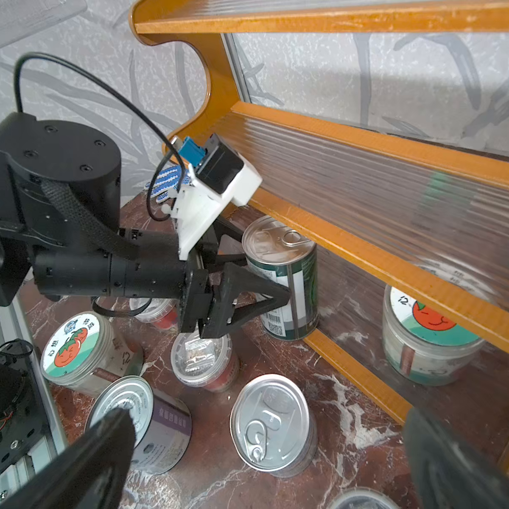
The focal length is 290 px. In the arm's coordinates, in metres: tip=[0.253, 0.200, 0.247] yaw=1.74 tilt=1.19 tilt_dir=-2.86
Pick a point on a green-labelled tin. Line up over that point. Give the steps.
Green-labelled tin: pixel (288, 268)
Where the gripper would land: (337, 488)
Error right in the image ~ -0.012 m
Error up in the image ~ 0.145 m
Image right, in the arm's axes = (cos(yaw), sin(yaw)) = (cos(1.74), sin(1.74)) = (-0.168, 0.986)
Image up, in the arm's axes = (-sin(yaw), cos(yaw)) = (-0.986, -0.168)
Move = error right * image right + error up * image up = -0.012 * (-0.168, 0.986) + 0.145 * (-0.986, -0.168) = (-0.141, -0.036) m
Target = tip + move = (0.253, 0.200) + (-0.141, -0.036) = (0.112, 0.164) m
Distance to move = sqrt((-0.141)**2 + (-0.036)**2) = 0.146 m
Lined up to begin with (within 0.02 m)? 0.146 >= 0.02, so no
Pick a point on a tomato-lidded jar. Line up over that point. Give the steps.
Tomato-lidded jar: pixel (429, 335)
Where the gripper would land: (337, 488)
Error right in the image ~ 0.095 m
Error up in the image ~ 0.082 m
Image right, in the arm's axes = (cos(yaw), sin(yaw)) = (cos(1.74), sin(1.74)) = (-0.168, 0.986)
Image up, in the arm's axes = (-sin(yaw), cos(yaw)) = (-0.986, -0.168)
Move = error right * image right + error up * image up = 0.095 * (-0.168, 0.986) + 0.082 * (-0.986, -0.168) = (-0.097, 0.080) m
Target = tip + move = (0.253, 0.200) + (-0.097, 0.080) = (0.156, 0.280) m
Distance to move = sqrt((-0.097)**2 + 0.080**2) = 0.126 m
Lined up to begin with (within 0.02 m)? 0.126 >= 0.02, so no
